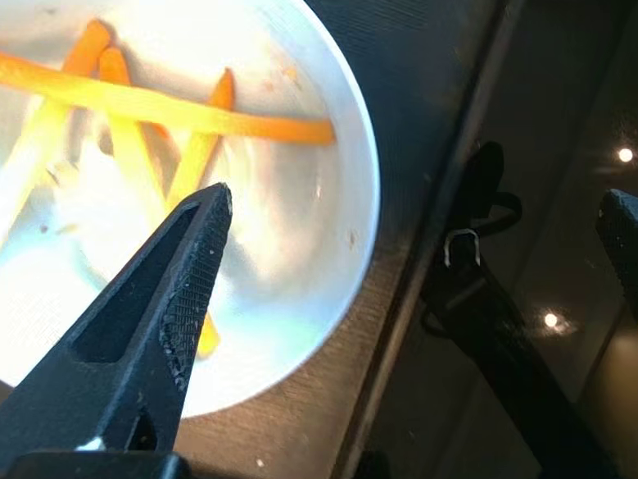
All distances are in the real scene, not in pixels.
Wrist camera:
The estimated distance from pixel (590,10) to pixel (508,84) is 1.4 inches.
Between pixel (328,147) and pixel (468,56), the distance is 2.1 inches.
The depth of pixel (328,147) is 5.8 inches.
